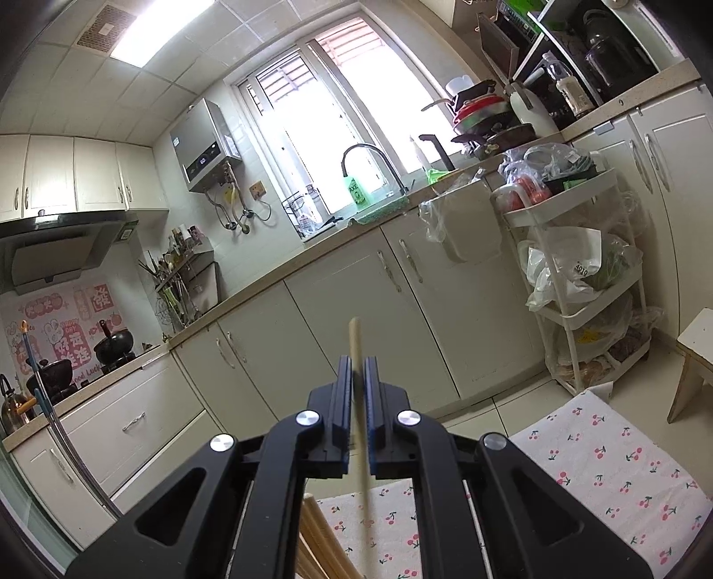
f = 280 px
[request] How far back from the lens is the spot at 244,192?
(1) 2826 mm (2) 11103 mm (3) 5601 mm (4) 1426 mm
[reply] 4
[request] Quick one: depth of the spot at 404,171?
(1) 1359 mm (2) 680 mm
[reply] 1
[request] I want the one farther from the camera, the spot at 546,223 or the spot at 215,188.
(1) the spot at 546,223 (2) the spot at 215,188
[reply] 2
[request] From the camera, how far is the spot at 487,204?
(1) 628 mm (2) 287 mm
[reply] 1
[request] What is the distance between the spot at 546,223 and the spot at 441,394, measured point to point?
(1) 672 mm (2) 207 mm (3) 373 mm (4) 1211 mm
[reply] 1
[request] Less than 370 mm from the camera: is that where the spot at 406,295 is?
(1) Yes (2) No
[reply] 2
